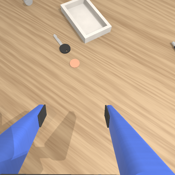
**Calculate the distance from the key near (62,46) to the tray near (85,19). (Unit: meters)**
Close to 0.090 meters.

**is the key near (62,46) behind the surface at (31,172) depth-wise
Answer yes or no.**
Yes

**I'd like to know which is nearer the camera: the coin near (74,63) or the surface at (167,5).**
The coin near (74,63) is closest.

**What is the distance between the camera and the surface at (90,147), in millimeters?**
It's 204 millimeters away.

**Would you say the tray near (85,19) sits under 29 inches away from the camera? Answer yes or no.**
Yes

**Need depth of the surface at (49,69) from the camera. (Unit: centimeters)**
24.8 centimeters.

